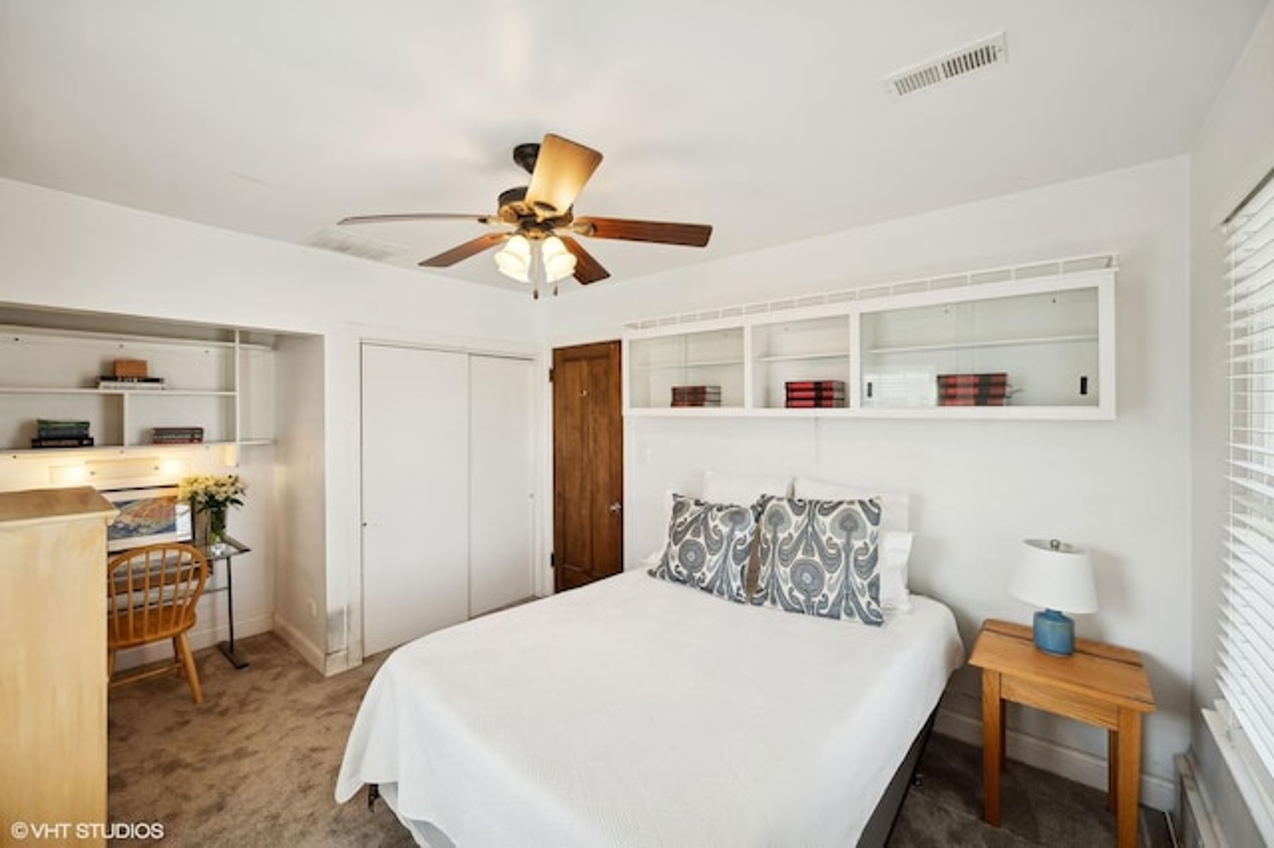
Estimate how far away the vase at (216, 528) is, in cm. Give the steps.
Edges: (216, 506), (216, 549)
Physical span ≈ 26.2 cm
Apparent span = 549 - 506 = 43 px
Focal length ≈ 540 px
Distance from the camera = focal length · physical span / apparent span = 540 · 26.2 / 43 = 329.0 cm
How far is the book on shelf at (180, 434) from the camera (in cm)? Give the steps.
Edges: (151, 435), (204, 435)
Physical span ≈ 32.1 cm
Apparent span = 204 - 151 = 53 px
Distance from the camera = focal length · physical span / apparent span = 540 · 32.1 / 53 = 327.1 cm
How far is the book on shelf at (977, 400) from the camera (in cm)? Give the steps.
Edges: (937, 400), (1008, 400)
Physical span ≈ 30.9 cm
Apparent span = 1008 - 937 = 71 px
Distance from the camera = focal length · physical span / apparent span = 540 · 30.9 / 71 = 235.0 cm
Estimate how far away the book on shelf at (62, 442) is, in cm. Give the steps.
Edges: (31, 442), (93, 441)
Physical span ≈ 33.5 cm
Apparent span = √((93 - 31)² + (442 - 441)²) = 62 px
Distance from the camera = focal length · physical span / apparent span = 540 · 33.5 / 62 = 291.8 cm
